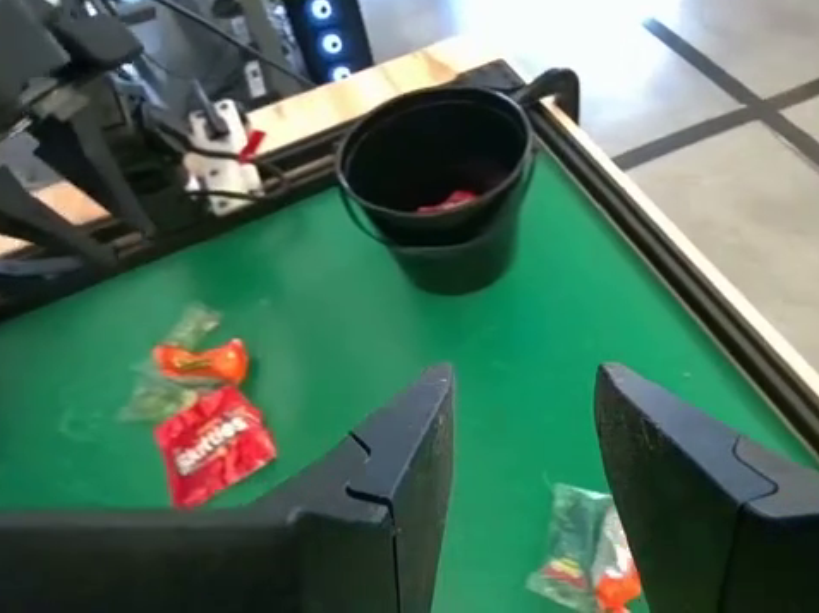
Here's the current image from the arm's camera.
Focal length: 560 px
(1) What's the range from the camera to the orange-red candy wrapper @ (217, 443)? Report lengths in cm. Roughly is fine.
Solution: The camera is 41 centimetres from the orange-red candy wrapper @ (217, 443).
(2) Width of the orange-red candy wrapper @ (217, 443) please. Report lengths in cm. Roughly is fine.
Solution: Best guess: 8 centimetres.
